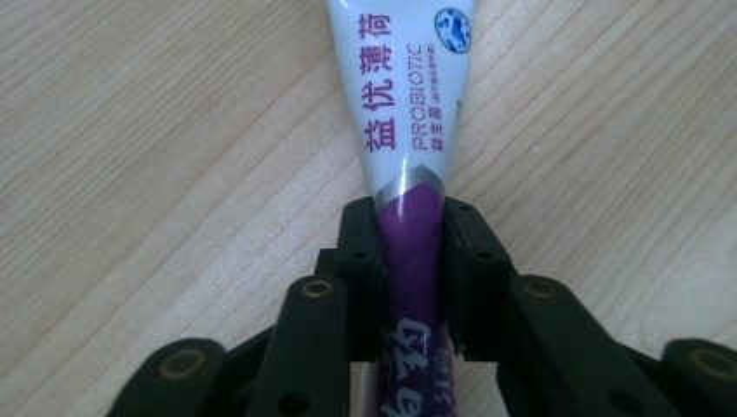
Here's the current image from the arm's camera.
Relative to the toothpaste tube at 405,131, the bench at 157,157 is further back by 0.034 m.
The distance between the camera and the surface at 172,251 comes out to 0.119 m.
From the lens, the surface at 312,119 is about 0.118 m away.
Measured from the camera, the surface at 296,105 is 0.119 m away.
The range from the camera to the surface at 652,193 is 0.113 m.
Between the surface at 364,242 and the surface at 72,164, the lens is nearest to the surface at 364,242.
